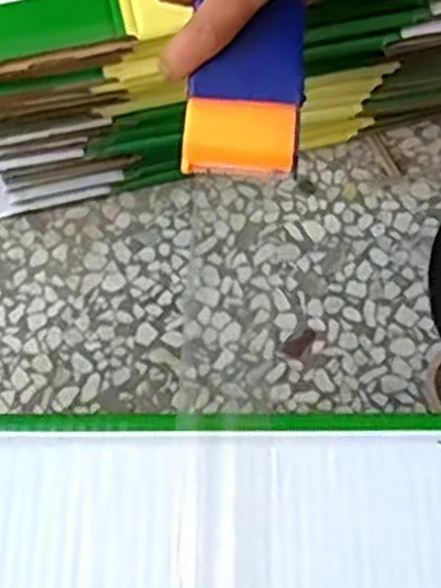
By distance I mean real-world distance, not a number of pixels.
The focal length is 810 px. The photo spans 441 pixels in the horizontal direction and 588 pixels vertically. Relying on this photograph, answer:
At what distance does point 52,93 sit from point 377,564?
16.62 inches

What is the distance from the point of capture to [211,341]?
0.779m

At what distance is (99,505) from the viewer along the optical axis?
376mm

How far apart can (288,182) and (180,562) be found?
513 mm

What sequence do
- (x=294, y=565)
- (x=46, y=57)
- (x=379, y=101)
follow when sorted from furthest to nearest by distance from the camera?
(x=379, y=101) → (x=46, y=57) → (x=294, y=565)

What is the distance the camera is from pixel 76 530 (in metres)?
0.374

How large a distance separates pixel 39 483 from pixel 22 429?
0.025m

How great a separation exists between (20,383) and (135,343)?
11.1 cm

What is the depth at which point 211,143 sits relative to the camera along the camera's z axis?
1.317 ft

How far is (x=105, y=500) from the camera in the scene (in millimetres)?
376

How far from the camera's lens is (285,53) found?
395mm

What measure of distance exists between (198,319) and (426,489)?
43.2 centimetres

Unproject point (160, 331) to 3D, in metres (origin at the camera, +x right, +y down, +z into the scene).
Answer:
(-0.057, 0.033, 0.783)

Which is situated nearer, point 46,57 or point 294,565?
point 294,565

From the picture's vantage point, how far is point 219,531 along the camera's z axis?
0.371 meters

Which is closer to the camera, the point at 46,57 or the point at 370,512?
the point at 370,512

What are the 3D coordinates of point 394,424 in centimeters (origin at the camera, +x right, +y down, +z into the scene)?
(7.8, 5.7, 38.1)

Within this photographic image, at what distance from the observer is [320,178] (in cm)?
82.2

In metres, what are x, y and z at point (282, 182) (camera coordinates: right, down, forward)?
(0.063, -0.114, 0.821)

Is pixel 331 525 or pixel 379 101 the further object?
pixel 379 101

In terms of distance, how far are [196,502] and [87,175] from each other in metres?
0.477

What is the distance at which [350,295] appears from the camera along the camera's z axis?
0.784 meters

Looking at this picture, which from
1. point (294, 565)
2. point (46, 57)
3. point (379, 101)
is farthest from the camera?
point (379, 101)
